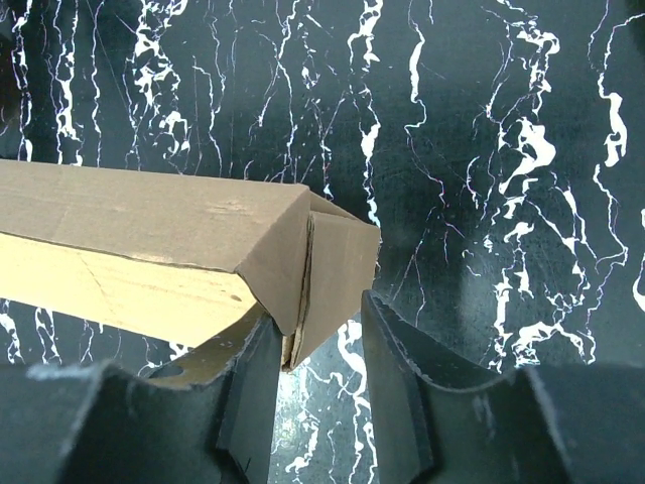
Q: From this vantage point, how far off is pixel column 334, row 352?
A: about 13.1 in
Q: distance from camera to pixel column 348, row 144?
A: about 13.0 in
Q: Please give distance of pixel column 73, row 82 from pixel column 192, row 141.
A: about 6.3 in
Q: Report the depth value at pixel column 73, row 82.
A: about 15.9 in
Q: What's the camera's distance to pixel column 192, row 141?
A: about 14.5 in
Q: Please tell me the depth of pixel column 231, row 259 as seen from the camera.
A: about 4.5 in
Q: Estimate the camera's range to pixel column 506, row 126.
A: about 11.7 in
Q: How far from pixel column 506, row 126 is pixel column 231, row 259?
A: about 10.4 in
